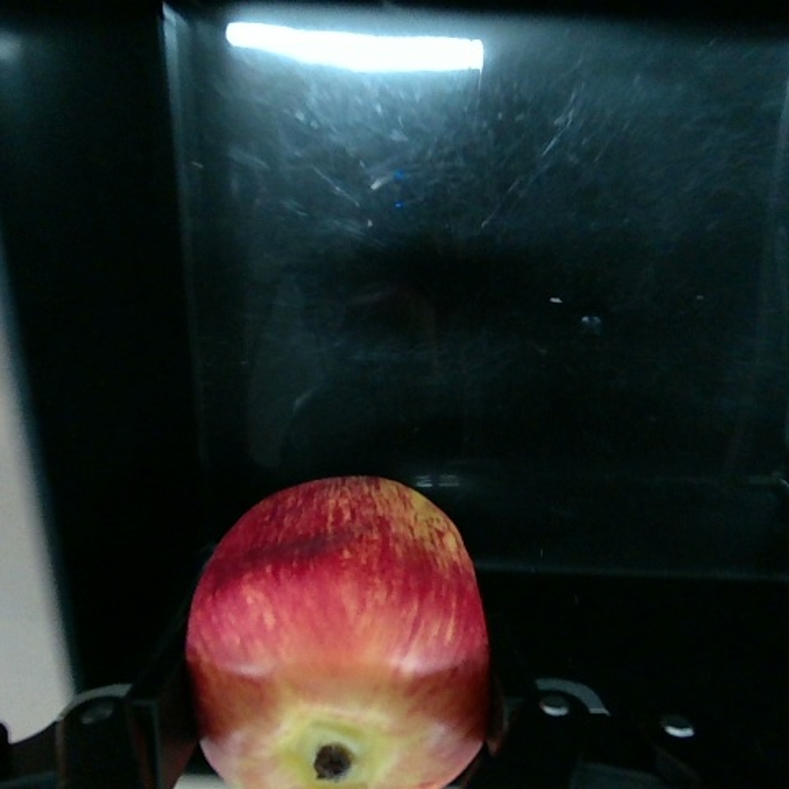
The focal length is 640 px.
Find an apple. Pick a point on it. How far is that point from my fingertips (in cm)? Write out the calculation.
Where the fingertips would meet: pixel (346, 642), depth ~ 16.4 cm
Apple: pixel (339, 661), depth ~ 12.1 cm
Forward = object depth - fingertip depth = 12.1 - 16.4 = -4.3 cm
Right of the fingertips ~ 0.1 cm
Down from the fingertips ~ -1.3 cm
Distance = sqrt(forward**2 + right**2 + down**2) = sqrt((-4.3)**2 + 0.1**2 + (-1.3)**2) = 4.5 cm
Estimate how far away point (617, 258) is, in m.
0.23
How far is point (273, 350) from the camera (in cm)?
24.1
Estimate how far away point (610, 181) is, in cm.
21.5
